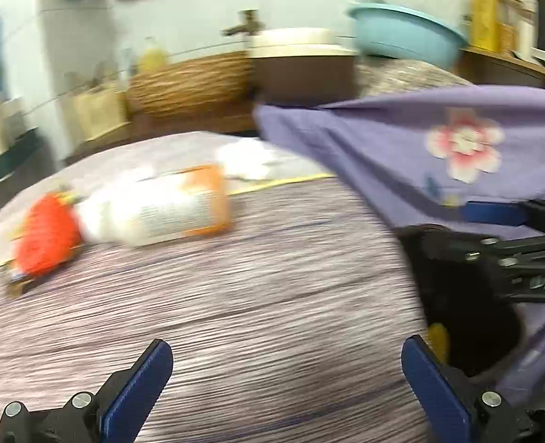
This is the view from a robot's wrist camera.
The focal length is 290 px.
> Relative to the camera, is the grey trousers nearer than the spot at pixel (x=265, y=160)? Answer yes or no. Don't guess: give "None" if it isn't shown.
None
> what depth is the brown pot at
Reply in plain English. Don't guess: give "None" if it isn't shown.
Close to 20.7 inches.
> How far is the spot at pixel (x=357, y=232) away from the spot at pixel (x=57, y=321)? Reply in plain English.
That's roughly 11.2 inches.
